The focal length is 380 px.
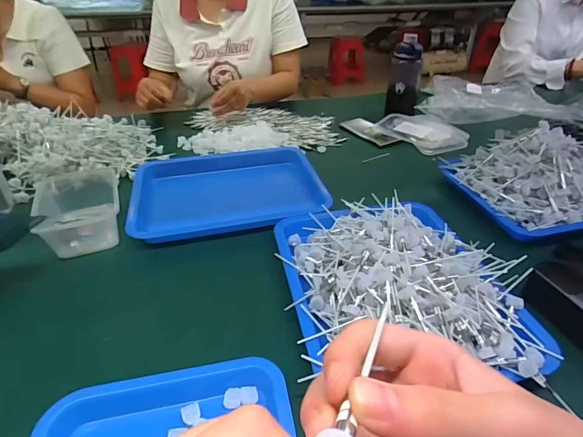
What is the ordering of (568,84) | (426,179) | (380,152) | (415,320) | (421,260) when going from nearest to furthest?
(415,320), (421,260), (426,179), (380,152), (568,84)

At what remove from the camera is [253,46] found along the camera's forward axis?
1.086m

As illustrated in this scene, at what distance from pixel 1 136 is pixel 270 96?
0.642m

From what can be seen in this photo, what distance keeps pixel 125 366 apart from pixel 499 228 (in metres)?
0.613

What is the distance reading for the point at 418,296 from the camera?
403 millimetres

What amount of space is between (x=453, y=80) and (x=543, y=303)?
3.200 ft

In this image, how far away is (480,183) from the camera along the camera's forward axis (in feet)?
2.140

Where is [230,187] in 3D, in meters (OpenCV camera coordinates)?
(-0.128, -0.067, 0.815)

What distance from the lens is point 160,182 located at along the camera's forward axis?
30.27 inches

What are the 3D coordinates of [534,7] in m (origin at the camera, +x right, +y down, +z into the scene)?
(0.850, -0.738, 1.291)

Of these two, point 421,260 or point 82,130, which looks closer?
point 421,260

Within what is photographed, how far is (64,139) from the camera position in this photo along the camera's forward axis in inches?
32.00

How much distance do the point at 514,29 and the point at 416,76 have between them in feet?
2.252

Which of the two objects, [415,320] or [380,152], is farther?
[380,152]

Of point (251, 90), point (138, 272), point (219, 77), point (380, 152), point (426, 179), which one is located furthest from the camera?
point (219, 77)

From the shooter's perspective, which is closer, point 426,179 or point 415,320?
point 415,320

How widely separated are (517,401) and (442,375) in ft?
0.106

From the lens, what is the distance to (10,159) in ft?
2.688

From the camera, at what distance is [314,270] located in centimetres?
50.3

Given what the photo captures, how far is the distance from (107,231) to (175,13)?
0.785m

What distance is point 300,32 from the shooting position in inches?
44.65

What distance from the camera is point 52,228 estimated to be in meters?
0.606

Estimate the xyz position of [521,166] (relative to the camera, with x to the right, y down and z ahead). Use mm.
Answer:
(393, -89, 631)
